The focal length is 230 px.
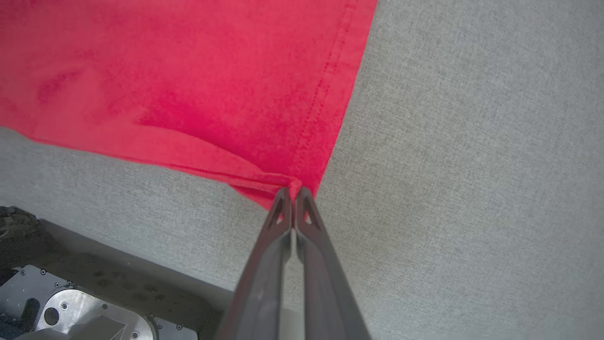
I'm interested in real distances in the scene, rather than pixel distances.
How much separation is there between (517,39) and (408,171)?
12.6 centimetres

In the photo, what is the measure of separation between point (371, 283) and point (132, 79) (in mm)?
196

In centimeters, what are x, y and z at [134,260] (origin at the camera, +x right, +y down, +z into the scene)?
(-11.4, 6.3, 15.4)

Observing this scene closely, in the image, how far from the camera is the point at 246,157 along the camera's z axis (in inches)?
5.44

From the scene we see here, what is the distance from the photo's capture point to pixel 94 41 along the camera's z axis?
5.06 inches

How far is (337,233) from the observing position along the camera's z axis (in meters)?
0.149

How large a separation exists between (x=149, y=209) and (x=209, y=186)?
0.134 feet

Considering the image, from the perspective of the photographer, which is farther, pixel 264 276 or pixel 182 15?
pixel 182 15

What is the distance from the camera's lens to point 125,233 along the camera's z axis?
14.7 centimetres

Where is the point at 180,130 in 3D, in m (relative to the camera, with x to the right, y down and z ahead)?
(-0.071, -0.022, 0.134)

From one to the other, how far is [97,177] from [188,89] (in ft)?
0.266

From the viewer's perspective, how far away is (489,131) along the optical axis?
0.154m

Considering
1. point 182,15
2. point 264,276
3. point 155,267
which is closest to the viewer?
point 264,276

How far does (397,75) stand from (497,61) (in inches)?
3.00

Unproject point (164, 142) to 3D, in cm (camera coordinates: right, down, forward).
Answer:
(-8.0, -1.5, 13.4)

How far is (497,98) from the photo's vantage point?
0.154m

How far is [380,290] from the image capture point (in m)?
0.155

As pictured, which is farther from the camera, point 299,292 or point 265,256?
point 299,292

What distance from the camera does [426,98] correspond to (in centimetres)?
14.9

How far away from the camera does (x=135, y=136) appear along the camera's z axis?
0.437 ft

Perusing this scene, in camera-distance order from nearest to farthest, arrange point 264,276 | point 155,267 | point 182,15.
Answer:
point 264,276
point 182,15
point 155,267

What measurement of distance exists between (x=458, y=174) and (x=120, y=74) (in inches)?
8.67
